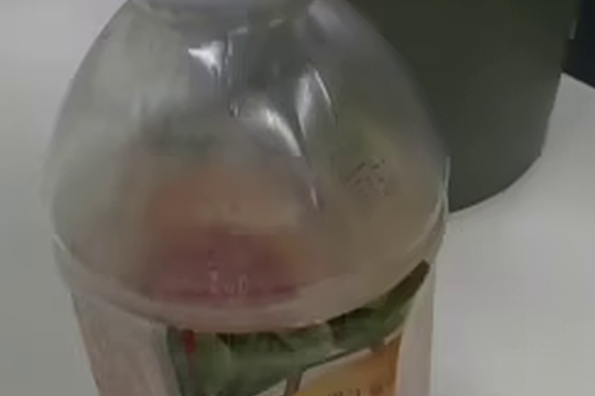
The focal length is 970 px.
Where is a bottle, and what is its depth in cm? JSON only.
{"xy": [246, 221], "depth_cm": 13.7}
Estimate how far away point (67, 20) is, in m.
0.53
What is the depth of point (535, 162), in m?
0.41
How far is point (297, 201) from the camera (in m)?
0.14
